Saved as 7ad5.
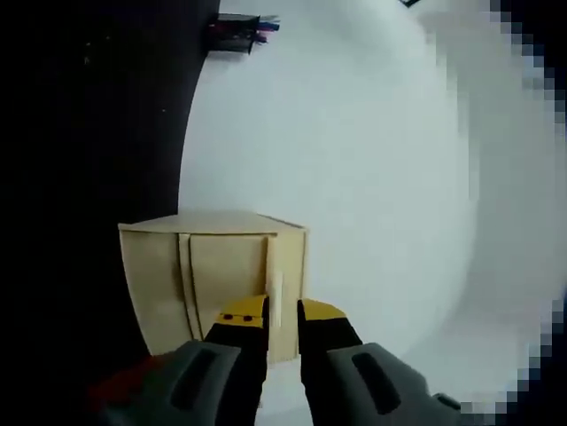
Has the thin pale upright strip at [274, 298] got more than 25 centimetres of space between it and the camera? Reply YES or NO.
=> NO
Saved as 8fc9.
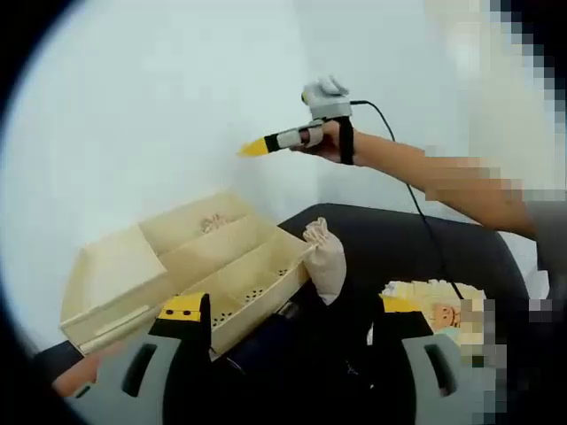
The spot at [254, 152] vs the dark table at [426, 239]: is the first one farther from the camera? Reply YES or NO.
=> NO
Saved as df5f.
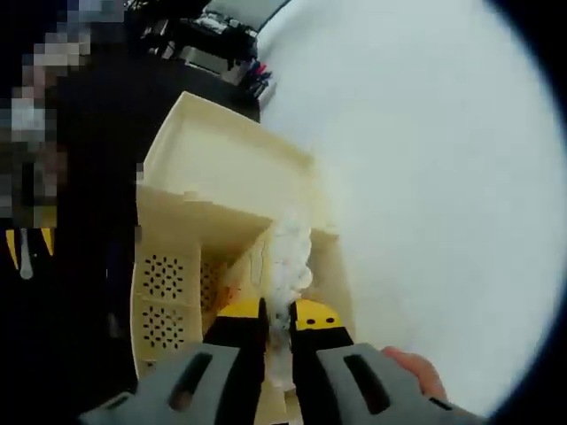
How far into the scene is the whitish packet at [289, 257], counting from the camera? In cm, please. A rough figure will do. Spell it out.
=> thirteen centimetres
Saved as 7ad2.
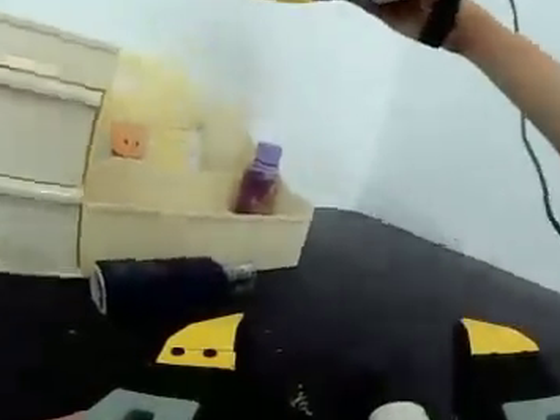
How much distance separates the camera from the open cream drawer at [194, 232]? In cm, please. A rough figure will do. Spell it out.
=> twenty-four centimetres
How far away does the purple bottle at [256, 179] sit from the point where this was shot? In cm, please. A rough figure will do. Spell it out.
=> thirty-two centimetres
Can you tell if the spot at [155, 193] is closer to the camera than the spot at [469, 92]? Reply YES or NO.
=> YES
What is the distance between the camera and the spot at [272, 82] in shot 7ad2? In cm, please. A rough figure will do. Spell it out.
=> forty-nine centimetres
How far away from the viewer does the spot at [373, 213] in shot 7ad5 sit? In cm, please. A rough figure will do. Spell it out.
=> forty-two centimetres
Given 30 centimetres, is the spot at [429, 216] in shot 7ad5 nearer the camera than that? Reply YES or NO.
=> NO
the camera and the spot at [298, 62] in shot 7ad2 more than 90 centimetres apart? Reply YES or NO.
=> NO
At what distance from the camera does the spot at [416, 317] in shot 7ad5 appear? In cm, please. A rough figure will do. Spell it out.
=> fifty-five centimetres
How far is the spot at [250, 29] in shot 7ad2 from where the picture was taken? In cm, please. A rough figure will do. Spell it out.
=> forty-three centimetres
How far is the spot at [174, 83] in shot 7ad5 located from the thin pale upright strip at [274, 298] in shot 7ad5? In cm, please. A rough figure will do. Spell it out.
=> twenty-seven centimetres
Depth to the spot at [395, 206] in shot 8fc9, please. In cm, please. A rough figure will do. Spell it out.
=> fifty-five centimetres
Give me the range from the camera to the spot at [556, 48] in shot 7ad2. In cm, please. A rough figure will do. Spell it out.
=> forty-one centimetres
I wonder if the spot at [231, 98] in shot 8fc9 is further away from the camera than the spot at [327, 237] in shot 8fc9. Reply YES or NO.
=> YES
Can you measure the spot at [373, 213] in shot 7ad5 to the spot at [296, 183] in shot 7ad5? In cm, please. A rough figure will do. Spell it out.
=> twenty-one centimetres
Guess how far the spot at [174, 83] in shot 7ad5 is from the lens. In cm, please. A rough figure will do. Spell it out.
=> seventeen centimetres
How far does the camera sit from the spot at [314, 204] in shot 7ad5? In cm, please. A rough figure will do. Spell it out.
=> thirty-seven centimetres
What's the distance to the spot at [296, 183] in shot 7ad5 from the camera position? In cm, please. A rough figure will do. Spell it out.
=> thirty-six centimetres
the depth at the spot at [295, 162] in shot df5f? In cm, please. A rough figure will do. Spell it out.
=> twenty-five centimetres
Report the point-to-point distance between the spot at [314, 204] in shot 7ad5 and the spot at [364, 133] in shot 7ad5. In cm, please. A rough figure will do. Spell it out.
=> twenty-three centimetres
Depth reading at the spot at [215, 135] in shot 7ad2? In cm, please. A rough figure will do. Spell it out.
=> thirty-nine centimetres
